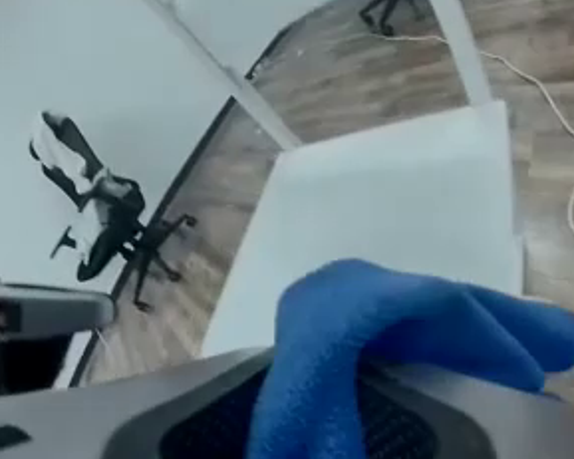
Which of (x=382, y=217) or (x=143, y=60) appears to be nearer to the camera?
(x=382, y=217)

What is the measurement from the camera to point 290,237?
424 mm

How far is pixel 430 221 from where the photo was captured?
0.935ft

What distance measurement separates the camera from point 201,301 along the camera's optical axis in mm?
1382

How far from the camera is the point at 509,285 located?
8.17 inches

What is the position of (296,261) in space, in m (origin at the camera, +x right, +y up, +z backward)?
(0.013, -0.042, -0.394)

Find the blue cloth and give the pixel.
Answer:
(348, 362)

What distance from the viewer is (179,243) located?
6.240 feet

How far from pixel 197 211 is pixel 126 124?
101.0cm

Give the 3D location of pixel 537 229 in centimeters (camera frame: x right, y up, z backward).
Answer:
(56.6, -1.3, -55.2)

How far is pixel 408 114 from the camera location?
0.997 metres

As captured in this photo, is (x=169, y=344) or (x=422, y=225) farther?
(x=169, y=344)

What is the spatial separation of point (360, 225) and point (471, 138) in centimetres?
16.4

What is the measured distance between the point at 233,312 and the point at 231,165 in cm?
159.7

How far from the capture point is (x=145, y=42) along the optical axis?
208.5 cm

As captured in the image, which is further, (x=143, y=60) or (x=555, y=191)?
(x=143, y=60)

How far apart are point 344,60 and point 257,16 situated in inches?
59.09

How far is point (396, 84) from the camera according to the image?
113.0 cm
